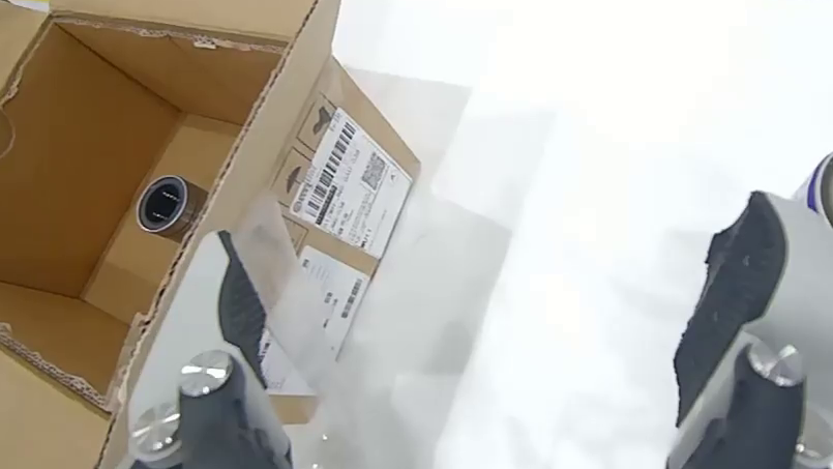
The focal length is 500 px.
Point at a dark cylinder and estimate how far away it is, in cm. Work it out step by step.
Position in the image: (170, 203)
Edge pixels: (156, 233), (184, 178)
Span in pixels = √((184 - 156)² + (233 - 178)²) = 62 px
Physical span ≈ 5.0 cm
Depth = focal length · physical span / span in pixels = 500 · 5.0 / 62 = 40.3 cm
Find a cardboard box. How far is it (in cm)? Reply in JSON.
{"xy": [179, 48], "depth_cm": 36.9}
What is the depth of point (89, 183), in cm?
46.5
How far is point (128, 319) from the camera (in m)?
0.46
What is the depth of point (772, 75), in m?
0.39
